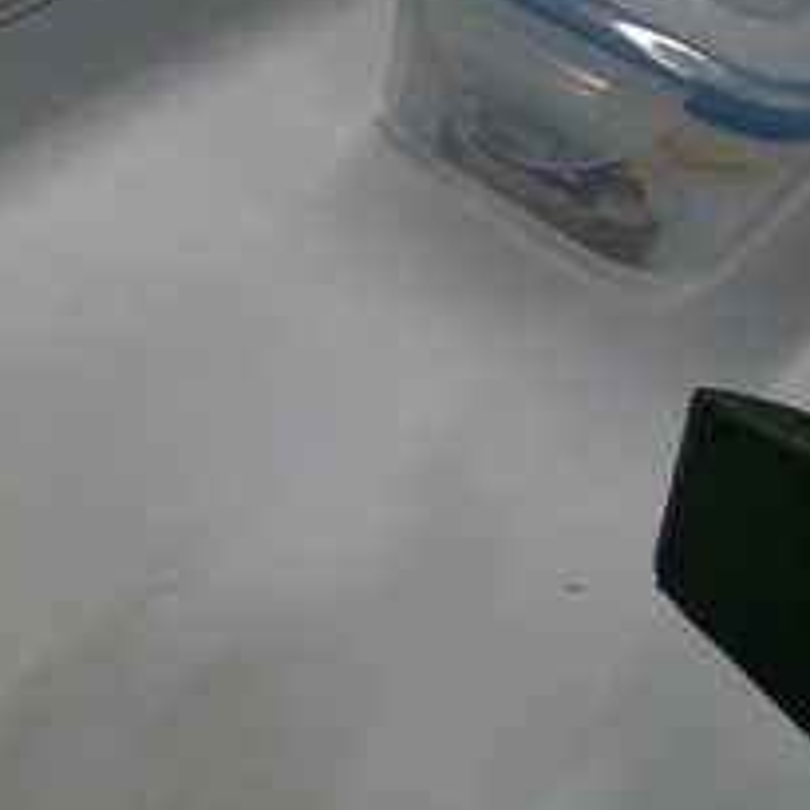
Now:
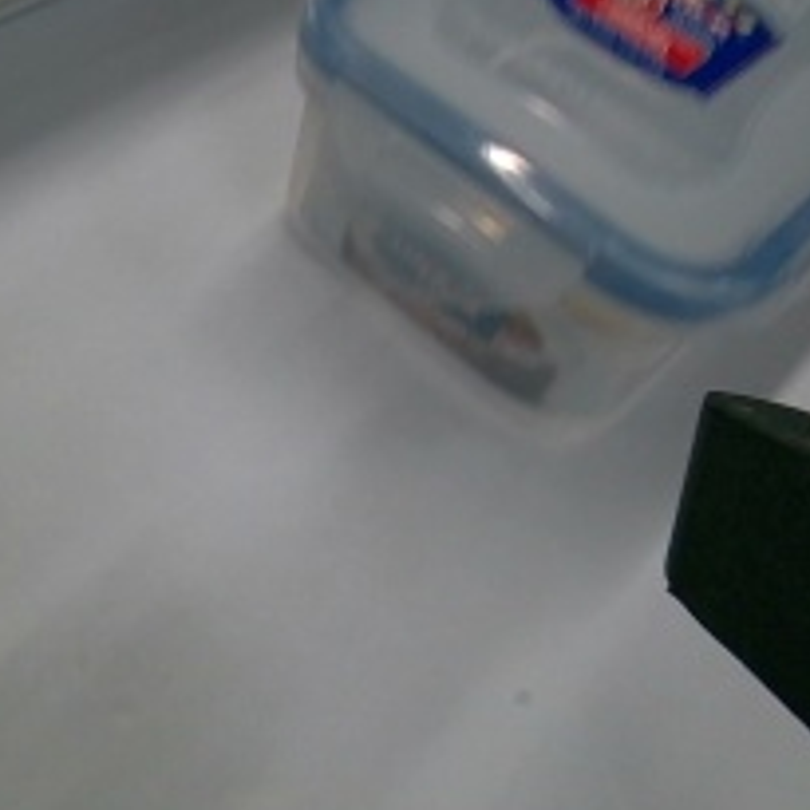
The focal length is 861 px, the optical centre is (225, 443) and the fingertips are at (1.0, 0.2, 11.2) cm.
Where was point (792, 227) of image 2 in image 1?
out of view
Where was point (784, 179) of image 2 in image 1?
out of view
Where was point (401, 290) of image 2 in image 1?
[498, 171]
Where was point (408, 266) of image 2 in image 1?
[507, 142]
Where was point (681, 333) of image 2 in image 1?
[783, 156]
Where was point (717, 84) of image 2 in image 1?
out of view
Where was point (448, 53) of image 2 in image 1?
out of view
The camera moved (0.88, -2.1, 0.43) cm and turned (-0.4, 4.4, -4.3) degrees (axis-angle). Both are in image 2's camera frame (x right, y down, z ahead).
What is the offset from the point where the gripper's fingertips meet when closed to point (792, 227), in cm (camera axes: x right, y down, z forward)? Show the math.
Same point in image 1: out of view, so can't triangulate
Depth by eye ≈ 13.0 cm
Right of the camera = (x - centre x) * depth / focal length = (792 - 225) * 13.0 / 861 = 8.6 cm
Down from the camera = (y - centre y) * depth / focal length = (227 - 443) * 13.0 / 861 = -3.3 cm
From the fingertips = (right, down, depth) - fingertips = (8.6, -3.3, 13.0) - (1.0, 0.2, 11.2) = (7.6, -3.5, 1.8) cm
Would the fingertips close on that exact spot? no
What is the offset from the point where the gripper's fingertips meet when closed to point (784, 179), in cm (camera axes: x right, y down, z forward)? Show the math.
Same point in image 1: out of view, so can't triangulate
Depth by eye ≈ 13.5 cm
Right of the camera = (x - centre x) * depth / focal length = (784 - 225) * 13.5 / 861 = 8.8 cm
Down from the camera = (y - centre y) * depth / focal length = (179 - 443) * 13.5 / 861 = -4.1 cm
From the fingertips = (right, down, depth) - fingertips = (8.8, -4.1, 13.5) - (1.0, 0.2, 11.2) = (7.8, -4.3, 2.3) cm
Would the fingertips close on that exact spot? no
